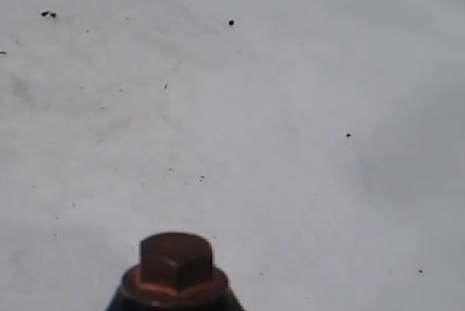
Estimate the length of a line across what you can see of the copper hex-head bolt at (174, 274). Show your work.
Real span ≈ 1.4 cm
Endpoints: (173, 306), (177, 233)
Apparent span = √((177 - 173)² + (306 - 233)²) = 73 px
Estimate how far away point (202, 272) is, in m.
0.10
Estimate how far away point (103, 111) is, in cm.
30.3
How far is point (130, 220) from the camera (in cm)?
26.9
